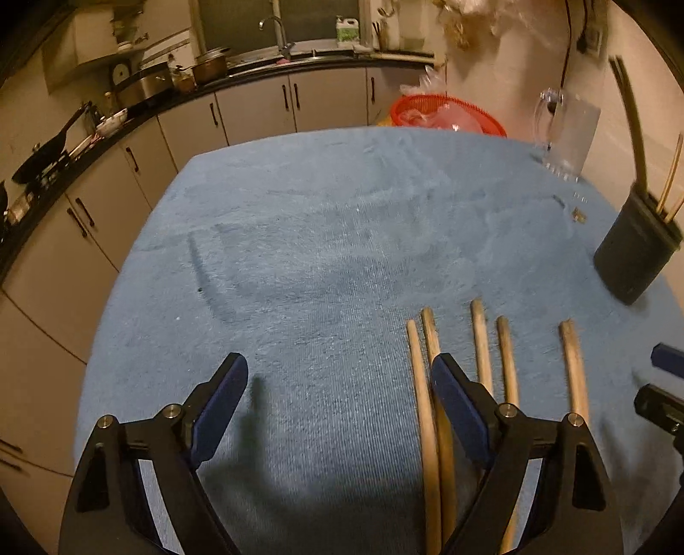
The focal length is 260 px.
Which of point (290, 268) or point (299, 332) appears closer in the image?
point (299, 332)

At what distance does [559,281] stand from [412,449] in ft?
0.583

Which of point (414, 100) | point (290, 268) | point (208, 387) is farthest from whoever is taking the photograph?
point (414, 100)

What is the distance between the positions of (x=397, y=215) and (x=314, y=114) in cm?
117.7

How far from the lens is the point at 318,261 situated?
18.2cm

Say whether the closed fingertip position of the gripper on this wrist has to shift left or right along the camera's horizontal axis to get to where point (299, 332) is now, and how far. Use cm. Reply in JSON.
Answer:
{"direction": "left", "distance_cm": 2.3}

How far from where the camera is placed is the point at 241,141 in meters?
1.133

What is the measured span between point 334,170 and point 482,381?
241 millimetres

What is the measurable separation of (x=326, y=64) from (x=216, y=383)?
1.305 metres

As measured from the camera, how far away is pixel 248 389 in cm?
12.8

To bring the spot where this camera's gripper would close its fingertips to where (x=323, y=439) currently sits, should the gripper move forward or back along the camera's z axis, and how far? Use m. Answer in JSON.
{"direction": "back", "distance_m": 0.020}

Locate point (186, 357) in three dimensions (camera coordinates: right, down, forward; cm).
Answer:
(-9.6, 4.6, 13.8)

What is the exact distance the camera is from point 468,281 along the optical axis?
165 mm

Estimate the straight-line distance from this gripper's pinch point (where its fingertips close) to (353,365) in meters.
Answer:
0.012

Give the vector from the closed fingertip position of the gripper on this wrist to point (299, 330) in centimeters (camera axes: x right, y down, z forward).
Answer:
(-2.4, -0.8, 1.9)

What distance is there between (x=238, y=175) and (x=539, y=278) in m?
0.324

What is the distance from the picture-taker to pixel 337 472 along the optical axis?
10.0 cm

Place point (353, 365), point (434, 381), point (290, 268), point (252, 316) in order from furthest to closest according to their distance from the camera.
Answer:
point (290, 268), point (252, 316), point (353, 365), point (434, 381)

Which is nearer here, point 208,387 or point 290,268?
point 208,387

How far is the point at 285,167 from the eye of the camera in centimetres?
27.6

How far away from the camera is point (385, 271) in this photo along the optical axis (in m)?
0.174

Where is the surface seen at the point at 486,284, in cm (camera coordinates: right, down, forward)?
(10.1, 0.0, 16.3)

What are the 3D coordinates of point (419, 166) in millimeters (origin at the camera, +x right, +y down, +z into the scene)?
(90, -135, 268)

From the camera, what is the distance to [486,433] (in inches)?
2.40

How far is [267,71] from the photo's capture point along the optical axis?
87.4 centimetres

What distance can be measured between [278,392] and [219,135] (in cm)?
138.6

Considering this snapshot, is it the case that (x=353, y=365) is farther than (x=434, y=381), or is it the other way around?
(x=353, y=365)
